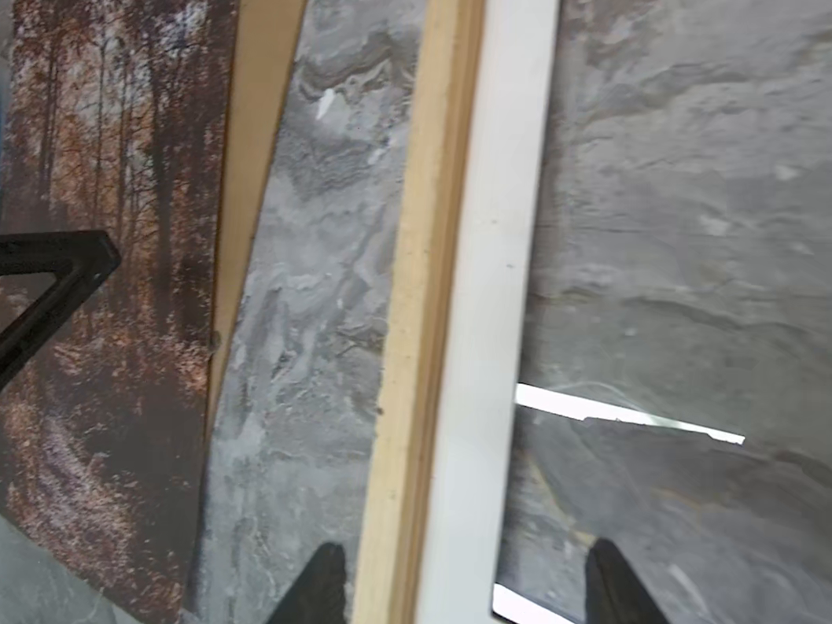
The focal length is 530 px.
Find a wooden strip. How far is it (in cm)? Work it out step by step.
Location: (392, 614)
Opposite edges: (393, 275), (450, 281)
Span in the image = sqrt((450 - 393)**2 + (281 - 275)**2) = 57 px
Physical span ~ 1.8 cm
Depth = focal length * physical span / span in the image = 530 * 1.8 / 57 = 16.7 cm
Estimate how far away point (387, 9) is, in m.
0.203
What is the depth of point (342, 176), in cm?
21.0
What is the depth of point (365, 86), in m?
0.207
